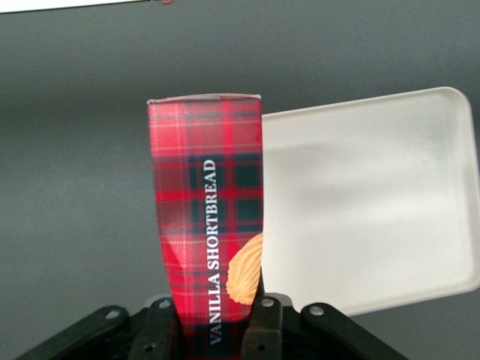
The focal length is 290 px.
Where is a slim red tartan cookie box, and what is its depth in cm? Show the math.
Position in the image: (205, 136)
Edge pixels: (159, 228), (262, 225)
Size in pixels = √((262 - 159)² + (228 - 225)²) = 103 px
Actual size ≈ 3.6 cm
Depth = focal length × actual size / size in pixels = 290 × 3.6 / 103 = 10.1 cm
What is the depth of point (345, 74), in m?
0.366
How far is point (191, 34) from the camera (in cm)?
35.0
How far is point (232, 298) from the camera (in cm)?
10.5
